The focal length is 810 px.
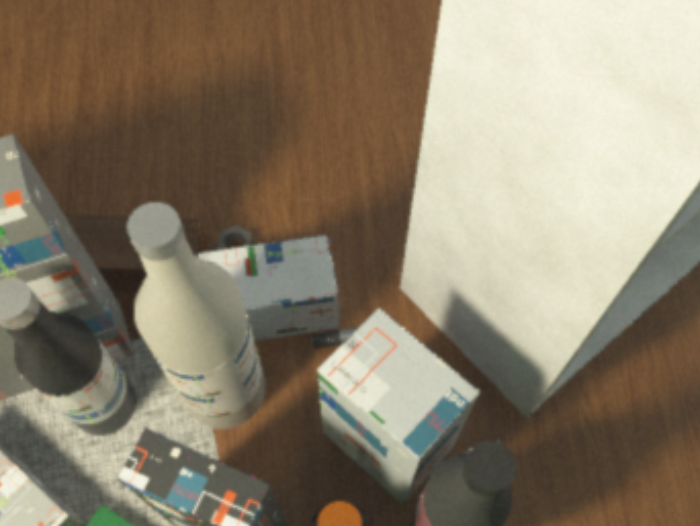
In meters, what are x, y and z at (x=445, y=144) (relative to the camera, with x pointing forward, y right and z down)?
(0.548, 0.064, -0.079)

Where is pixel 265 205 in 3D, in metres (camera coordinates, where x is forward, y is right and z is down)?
(0.826, -0.087, -0.058)

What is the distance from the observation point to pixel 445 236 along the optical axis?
634 mm

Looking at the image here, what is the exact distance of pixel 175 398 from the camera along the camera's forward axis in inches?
28.80

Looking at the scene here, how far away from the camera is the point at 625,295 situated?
765 millimetres

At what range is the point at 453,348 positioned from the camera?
75.6cm

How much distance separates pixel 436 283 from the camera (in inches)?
27.72

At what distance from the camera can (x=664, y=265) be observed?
2.558 feet

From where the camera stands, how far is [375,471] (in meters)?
0.674

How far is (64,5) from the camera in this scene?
37.31 inches

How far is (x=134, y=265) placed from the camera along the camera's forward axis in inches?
29.00

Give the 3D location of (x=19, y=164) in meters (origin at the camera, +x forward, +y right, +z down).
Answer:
(0.519, -0.212, -0.063)
